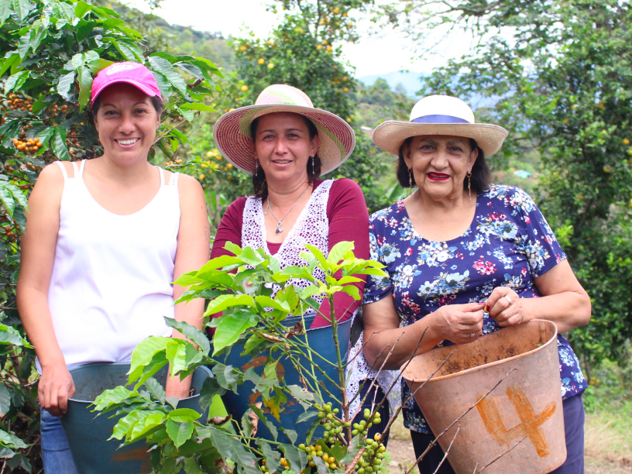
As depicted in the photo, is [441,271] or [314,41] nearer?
[441,271]

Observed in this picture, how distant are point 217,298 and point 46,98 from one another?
4.56ft

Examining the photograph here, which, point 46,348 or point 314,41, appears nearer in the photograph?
point 46,348

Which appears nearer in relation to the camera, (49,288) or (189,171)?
(49,288)

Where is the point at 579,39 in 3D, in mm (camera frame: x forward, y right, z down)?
(5692, 2501, -1871)

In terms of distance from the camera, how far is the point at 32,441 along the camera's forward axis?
2.16 metres

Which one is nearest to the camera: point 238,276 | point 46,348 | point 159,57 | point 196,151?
point 238,276

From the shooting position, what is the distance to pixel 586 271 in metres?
5.46

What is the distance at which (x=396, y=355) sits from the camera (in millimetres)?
1876

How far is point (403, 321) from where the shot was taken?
2.02 meters

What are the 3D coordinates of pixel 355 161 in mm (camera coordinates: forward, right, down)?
(5717, 382, -726)

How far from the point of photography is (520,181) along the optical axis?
1018 centimetres

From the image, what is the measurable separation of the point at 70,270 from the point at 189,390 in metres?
0.50

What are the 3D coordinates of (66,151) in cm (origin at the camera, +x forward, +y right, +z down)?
(199, -85, -29)

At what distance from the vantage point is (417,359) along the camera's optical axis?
1.90 metres

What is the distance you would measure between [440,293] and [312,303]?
0.81 m

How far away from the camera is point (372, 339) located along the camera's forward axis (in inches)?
77.5

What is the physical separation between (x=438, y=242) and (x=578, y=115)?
439 cm

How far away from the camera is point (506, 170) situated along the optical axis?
6566mm

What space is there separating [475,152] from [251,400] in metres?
1.19

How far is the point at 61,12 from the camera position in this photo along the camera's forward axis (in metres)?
1.95

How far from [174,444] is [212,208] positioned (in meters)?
3.47

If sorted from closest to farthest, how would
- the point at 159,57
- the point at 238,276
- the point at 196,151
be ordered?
the point at 238,276 → the point at 159,57 → the point at 196,151
